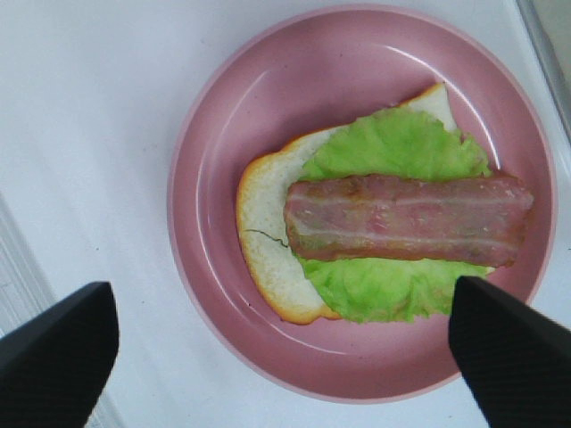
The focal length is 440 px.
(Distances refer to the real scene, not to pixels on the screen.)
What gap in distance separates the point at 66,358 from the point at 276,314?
168mm

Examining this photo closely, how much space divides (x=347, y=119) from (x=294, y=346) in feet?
0.44

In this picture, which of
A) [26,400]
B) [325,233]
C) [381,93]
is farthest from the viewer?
[381,93]

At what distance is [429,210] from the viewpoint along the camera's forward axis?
0.23m

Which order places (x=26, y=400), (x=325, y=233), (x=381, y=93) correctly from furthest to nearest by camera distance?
(x=381, y=93) → (x=325, y=233) → (x=26, y=400)

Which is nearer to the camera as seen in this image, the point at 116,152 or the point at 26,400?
the point at 26,400

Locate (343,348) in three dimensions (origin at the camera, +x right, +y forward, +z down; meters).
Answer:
(0.035, 0.261, 0.091)

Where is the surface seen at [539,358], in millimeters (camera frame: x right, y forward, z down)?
(49, 85, 31)

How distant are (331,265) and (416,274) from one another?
0.157ft

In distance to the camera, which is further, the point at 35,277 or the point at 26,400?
the point at 35,277

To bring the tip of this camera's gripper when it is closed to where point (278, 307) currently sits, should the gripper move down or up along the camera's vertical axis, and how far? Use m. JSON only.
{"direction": "down", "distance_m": 0.030}

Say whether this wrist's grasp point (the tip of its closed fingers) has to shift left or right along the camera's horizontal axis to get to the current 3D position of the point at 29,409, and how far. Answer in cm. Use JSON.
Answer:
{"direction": "left", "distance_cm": 4.6}

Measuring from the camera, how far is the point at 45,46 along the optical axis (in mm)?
241

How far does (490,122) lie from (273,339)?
17.5 centimetres

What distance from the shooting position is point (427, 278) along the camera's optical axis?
24.4 cm

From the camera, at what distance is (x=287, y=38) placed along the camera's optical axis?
0.760 feet

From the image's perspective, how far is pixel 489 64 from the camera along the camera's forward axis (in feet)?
0.77

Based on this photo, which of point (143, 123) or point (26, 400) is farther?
point (143, 123)

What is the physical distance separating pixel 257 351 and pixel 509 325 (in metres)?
0.17

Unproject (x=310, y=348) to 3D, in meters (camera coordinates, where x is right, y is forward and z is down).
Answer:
(0.016, 0.258, 0.090)

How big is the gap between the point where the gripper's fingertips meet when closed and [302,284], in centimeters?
12.0

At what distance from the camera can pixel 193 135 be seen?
0.23 meters

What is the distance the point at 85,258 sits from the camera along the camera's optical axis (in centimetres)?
25.1

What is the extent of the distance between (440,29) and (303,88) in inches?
3.03

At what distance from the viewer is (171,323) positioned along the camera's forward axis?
0.26 m

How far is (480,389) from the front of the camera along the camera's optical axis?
0.350 ft

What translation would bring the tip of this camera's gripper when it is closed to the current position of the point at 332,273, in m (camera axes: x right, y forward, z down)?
(0.026, 0.116, 0.011)
